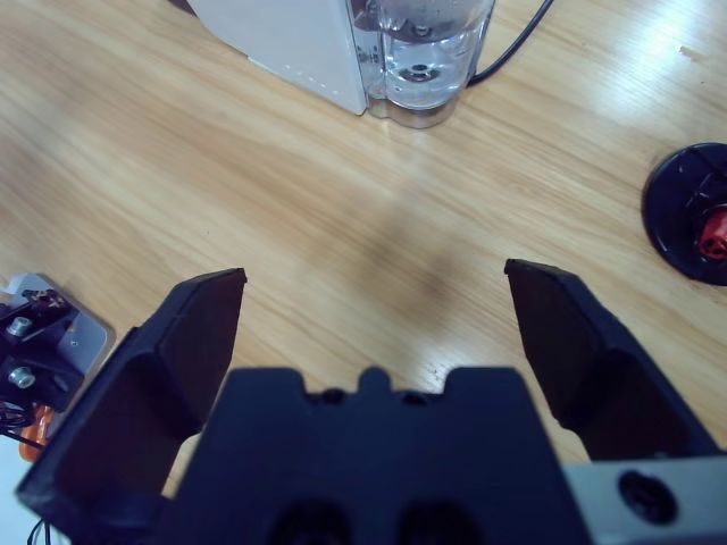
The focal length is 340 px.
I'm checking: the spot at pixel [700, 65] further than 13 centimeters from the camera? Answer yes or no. yes
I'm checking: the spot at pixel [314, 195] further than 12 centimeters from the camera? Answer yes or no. yes
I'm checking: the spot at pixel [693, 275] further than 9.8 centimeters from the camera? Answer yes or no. yes
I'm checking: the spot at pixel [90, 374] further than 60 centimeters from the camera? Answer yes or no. no
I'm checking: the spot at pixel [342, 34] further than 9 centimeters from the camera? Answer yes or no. yes
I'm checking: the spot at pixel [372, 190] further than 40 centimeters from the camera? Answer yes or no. no
